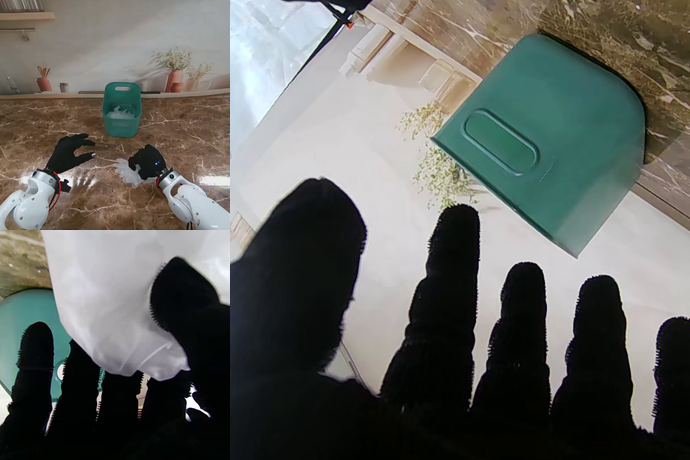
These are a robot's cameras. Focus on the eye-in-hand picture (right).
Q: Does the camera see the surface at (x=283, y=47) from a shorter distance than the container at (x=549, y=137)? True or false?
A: false
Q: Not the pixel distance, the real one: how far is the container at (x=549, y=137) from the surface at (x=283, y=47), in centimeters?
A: 192.9 centimeters
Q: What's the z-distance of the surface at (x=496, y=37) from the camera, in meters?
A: 0.443 meters
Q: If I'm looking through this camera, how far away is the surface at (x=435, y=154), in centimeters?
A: 82.4 centimeters
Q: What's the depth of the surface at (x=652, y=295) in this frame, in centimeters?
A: 56.1 centimeters
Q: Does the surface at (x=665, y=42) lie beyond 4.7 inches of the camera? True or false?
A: true
